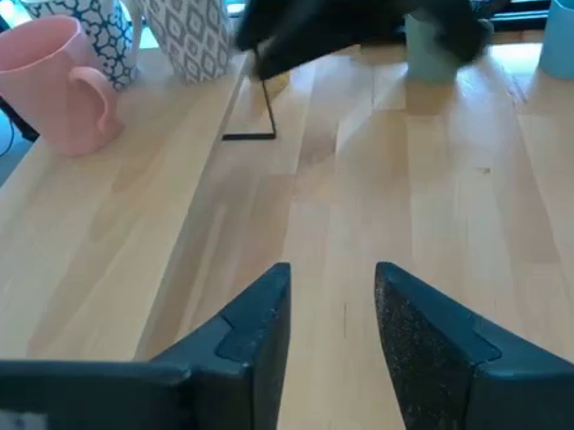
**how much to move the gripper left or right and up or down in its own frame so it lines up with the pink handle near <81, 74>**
left 184 millimeters, then up 43 millimeters

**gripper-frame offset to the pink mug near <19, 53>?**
left 255 millimeters, then up 59 millimeters, then forward 289 millimeters

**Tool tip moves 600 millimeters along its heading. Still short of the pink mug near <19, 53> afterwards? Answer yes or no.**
no

